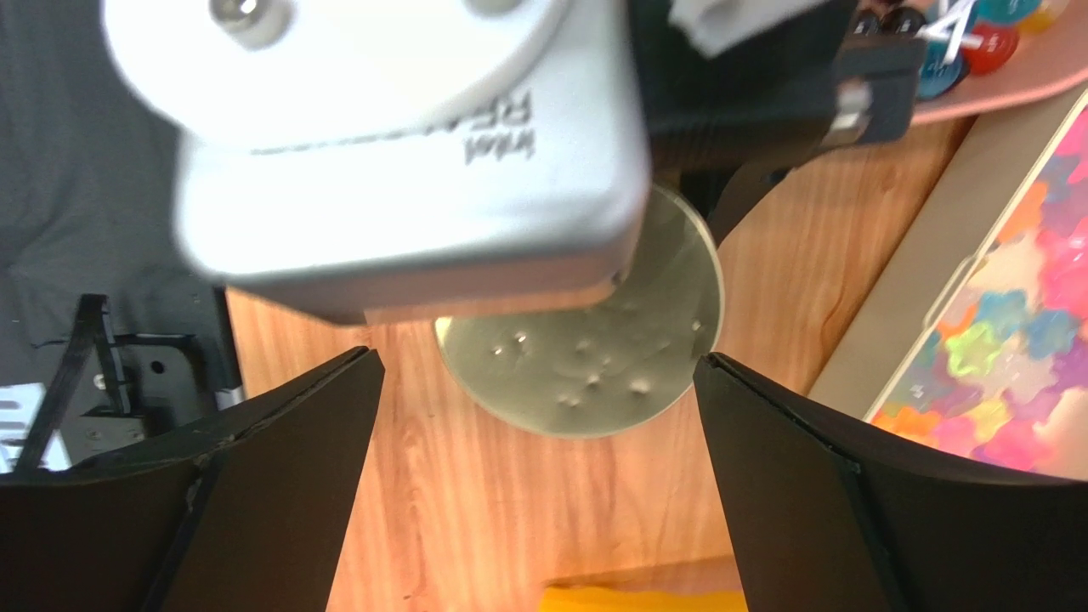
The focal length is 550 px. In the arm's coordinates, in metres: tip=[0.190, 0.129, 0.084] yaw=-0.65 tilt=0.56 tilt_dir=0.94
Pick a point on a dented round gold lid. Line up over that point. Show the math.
Dented round gold lid: at (575, 372)
Spot straight below the gripper: (535, 356)
Offset right in the picture ≈ 0.011 m
Offset up in the picture ≈ -0.004 m
Picture right, in the arm's axes = (cos(yaw), sin(yaw)) = (cos(-0.65), sin(-0.65)) = (0.796, -0.605)
Picture up, in the arm's axes = (-sin(yaw), cos(yaw)) = (0.605, 0.796)
Move = offset right × picture right + offset up × picture up = 0.011 × (0.796, -0.605) + (-0.004) × (0.605, 0.796) = (0.006, -0.010) m
Target = tip + move = (0.190, 0.129) + (0.006, -0.010) = (0.196, 0.119) m
Distance to move = √(0.006² + (-0.010)²) = 0.012 m
Lined up before the move (within 0.02 m)? 0.012 < 0.02, so yes
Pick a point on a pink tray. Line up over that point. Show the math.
Pink tray: at (1044, 70)
Spot straight below the gripper: (535, 356)
Offset right in the picture ≈ 0.150 m
Offset up in the picture ≈ 0.077 m
Picture right, in the arm's axes = (cos(yaw), sin(yaw)) = (cos(-0.65), sin(-0.65)) = (0.796, -0.605)
Picture up, in the arm's axes = (-sin(yaw), cos(yaw)) = (0.605, 0.796)
Move = offset right × picture right + offset up × picture up = 0.150 × (0.796, -0.605) + 0.077 × (0.605, 0.796) = (0.166, -0.029) m
Target = tip + move = (0.190, 0.129) + (0.166, -0.029) = (0.356, 0.100) m
Distance to move = √(0.166² + (-0.029)²) = 0.169 m
Lined up before the move (within 0.02 m)? 0.169 ≥ 0.02, so no
